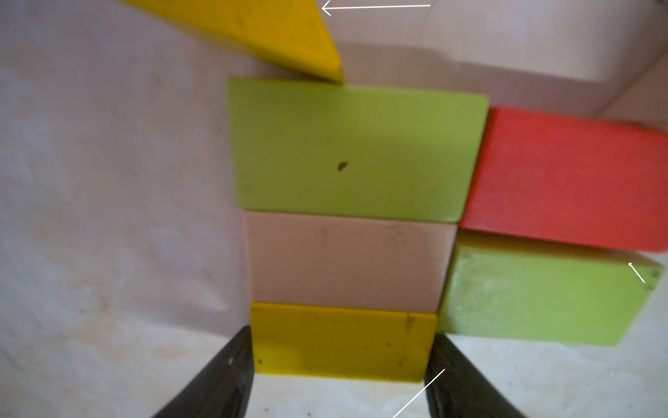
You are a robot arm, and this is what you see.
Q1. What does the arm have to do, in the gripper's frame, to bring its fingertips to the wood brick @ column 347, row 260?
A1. Right by 0.1 inches; up by 1.7 inches; back by 0.3 inches

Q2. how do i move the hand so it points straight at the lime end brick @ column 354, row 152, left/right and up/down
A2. Right by 0.2 inches; up by 2.9 inches

